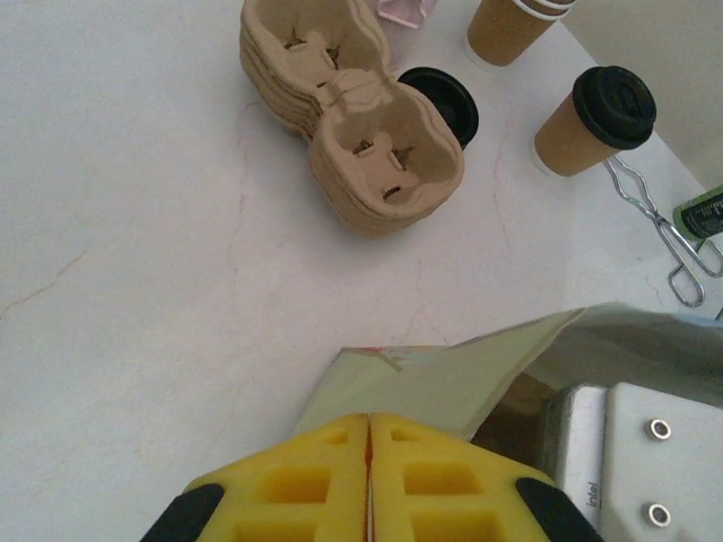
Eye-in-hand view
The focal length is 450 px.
- Looking at the black lid at pixel [613, 102], how wide is it? Tell me briefly.
- The real-world width of the black lid at pixel [613, 102] is close to 8.7 centimeters.
